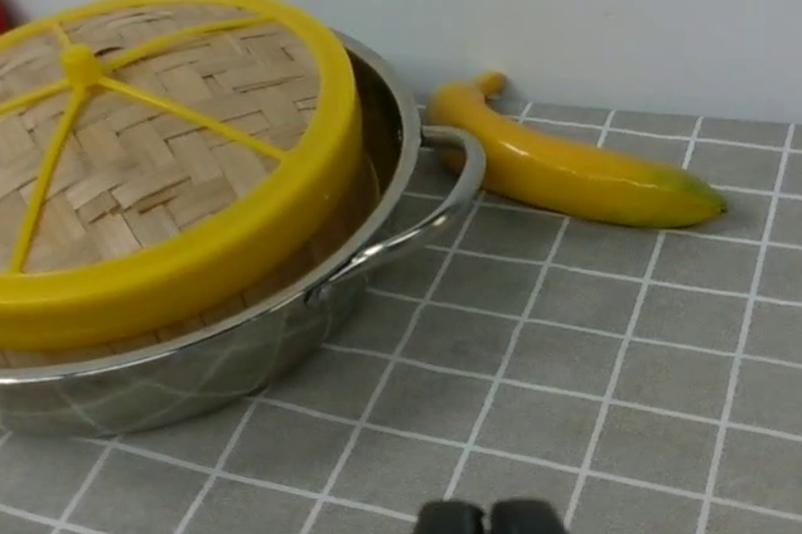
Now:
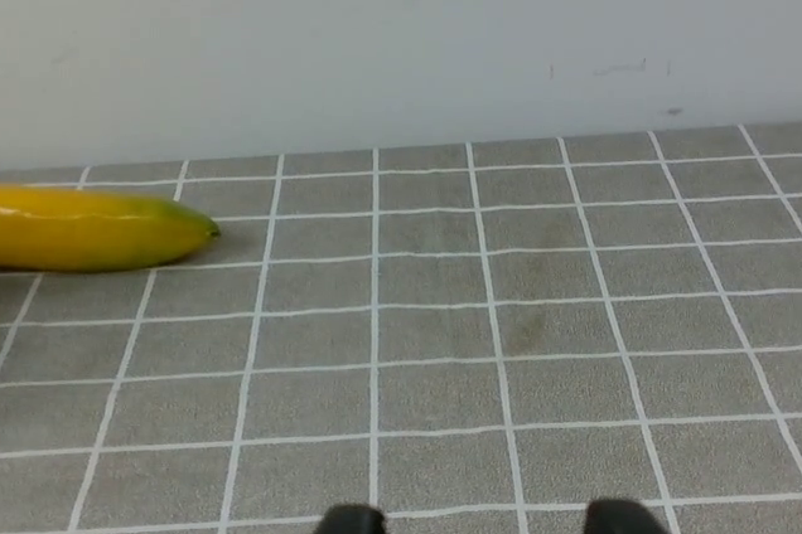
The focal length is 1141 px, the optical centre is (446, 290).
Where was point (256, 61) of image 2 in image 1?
[789, 36]
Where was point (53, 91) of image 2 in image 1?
[597, 41]
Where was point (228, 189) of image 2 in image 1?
[736, 156]
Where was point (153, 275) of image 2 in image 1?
[661, 236]
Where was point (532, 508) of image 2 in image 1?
out of view
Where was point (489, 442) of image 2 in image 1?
out of view
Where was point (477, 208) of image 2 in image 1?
out of view
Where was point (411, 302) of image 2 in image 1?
out of view
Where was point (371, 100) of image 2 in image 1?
out of view
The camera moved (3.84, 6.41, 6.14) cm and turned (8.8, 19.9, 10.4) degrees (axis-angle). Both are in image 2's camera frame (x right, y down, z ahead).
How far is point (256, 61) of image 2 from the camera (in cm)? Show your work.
Match in image 1: (789, 36)
Lens distortion: small
Without the rotation = (789, 36) rotated by (-8.8, -19.9, -10.4) degrees = (349, 203)
Parallax in y = 203 - 61 = 142 px
Pixels from centre = 203 - 290 = -87 px
Depth = (focal length * move down - pixels from centre * move ahead) / parallax = (1141 * 6.41 - (-87) * 6.14) / 142 = (7313.81 - (-534.18)) / 142 = 7847.99 / 142 = 55.3 cm
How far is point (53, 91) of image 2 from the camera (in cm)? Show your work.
Match in image 1: (597, 41)
Lens distortion: small
Without the rotation = (597, 41) rotated by (-8.8, -19.9, -10.4) degrees = (166, 231)
Parallax in y = 231 - 91 = 140 px
Pixels from centre = 231 - 290 = -59 px
Depth = (focal length * move down - pixels from centre * move ahead) / parallax = (1141 * 6.41 - (-59) * 6.14) / 140 = (7313.81 - (-362.26)) / 140 = 7676.07 / 140 = 54.8 cm
